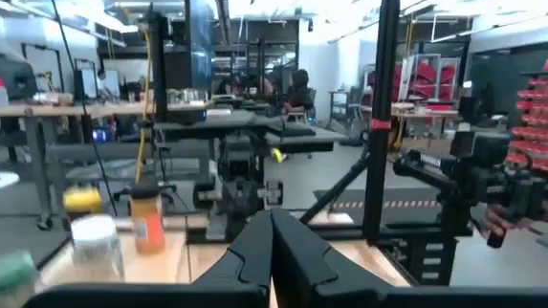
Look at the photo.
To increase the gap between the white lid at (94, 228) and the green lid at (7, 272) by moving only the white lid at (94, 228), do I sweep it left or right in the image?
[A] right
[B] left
[A] right
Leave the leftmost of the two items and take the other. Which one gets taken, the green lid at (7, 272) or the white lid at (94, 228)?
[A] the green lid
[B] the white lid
[B] the white lid
